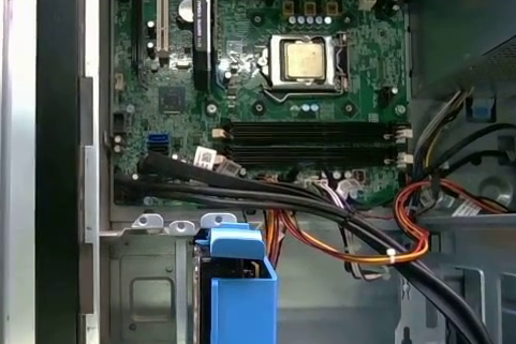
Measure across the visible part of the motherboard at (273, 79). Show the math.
True size: about 24.5 cm
Edges: (114, 79), (408, 79)
Apparent size = 408 - 114 = 294 px
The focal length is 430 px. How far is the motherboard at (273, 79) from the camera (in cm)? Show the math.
Distance = focal length * true size / apparent size = 430 * 24.5 / 294 = 35.8 cm
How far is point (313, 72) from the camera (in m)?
0.346
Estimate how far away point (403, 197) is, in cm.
32.3
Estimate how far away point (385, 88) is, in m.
0.345
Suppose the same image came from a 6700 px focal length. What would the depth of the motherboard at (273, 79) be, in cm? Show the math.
Distance = focal length * true size / apparent size = 6700 * 24.5 / 294 = 558.3 cm
